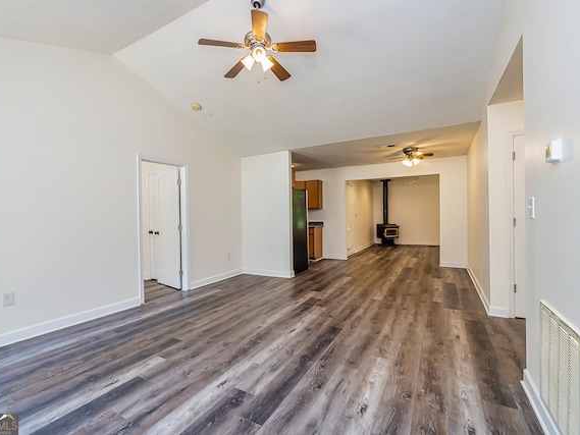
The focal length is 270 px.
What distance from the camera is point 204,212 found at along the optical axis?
191 inches

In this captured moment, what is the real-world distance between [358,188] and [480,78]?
5500 millimetres

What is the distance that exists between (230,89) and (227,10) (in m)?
1.11

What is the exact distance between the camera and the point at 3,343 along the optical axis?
257 centimetres

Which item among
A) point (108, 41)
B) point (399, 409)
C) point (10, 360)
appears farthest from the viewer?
point (108, 41)

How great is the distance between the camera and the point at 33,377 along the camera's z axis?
208 cm

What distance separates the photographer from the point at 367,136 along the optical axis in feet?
14.6

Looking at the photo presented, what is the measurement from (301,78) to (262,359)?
3.18 metres

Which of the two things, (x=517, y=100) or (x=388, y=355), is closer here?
(x=388, y=355)

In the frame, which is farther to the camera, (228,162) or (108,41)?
(228,162)

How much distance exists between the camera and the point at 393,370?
7.10 ft

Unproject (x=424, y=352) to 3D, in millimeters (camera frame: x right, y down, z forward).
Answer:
(1190, 1206, 2436)

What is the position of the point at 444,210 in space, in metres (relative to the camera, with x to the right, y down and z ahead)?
(3.56, -0.16, 6.34)

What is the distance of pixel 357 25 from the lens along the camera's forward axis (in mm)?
2664

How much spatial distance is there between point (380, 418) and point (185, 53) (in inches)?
158

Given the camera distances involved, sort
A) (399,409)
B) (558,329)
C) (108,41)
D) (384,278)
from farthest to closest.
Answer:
(384,278)
(108,41)
(399,409)
(558,329)

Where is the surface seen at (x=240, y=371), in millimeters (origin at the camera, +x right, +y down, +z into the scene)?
(-409, 1247, 2161)

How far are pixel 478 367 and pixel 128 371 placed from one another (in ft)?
9.29

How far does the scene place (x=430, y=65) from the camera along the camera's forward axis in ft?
9.75

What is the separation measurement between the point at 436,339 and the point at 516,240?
154 cm

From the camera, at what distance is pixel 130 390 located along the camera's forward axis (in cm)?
191

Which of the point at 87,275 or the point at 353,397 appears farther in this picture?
the point at 87,275

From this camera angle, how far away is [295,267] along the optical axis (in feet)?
18.4
